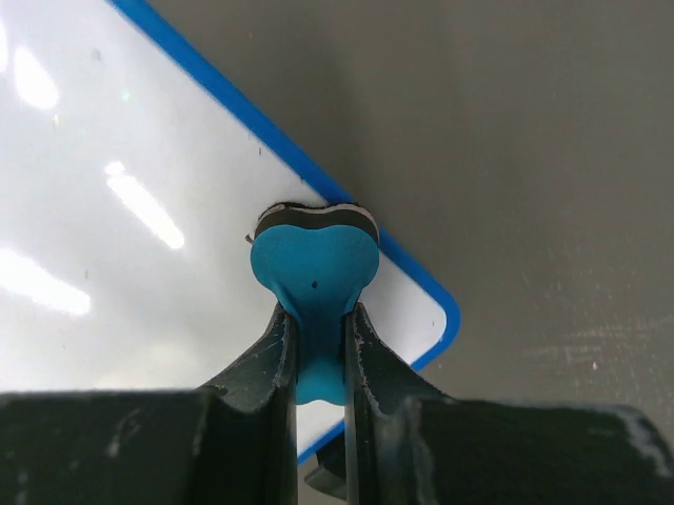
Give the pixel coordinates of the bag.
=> not in frame
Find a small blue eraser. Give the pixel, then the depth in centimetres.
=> <314, 268>, 12 cm
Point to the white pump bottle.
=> not in frame
